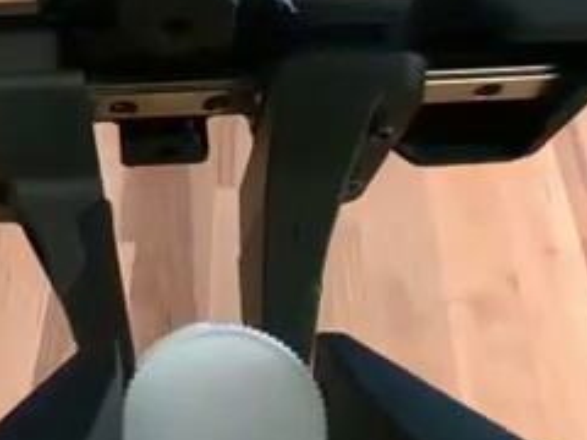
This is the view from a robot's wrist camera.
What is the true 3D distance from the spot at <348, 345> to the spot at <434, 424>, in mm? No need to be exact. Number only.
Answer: 25
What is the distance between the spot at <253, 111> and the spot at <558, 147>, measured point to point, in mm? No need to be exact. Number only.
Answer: 435
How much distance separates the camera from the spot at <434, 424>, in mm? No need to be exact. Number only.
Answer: 81
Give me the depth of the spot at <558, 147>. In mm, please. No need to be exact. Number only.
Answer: 563
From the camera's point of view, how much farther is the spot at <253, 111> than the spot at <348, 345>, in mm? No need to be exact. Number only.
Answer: 64
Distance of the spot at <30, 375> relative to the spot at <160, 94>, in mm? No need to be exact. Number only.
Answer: 273
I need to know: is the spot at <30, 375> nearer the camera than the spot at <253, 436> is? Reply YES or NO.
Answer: NO
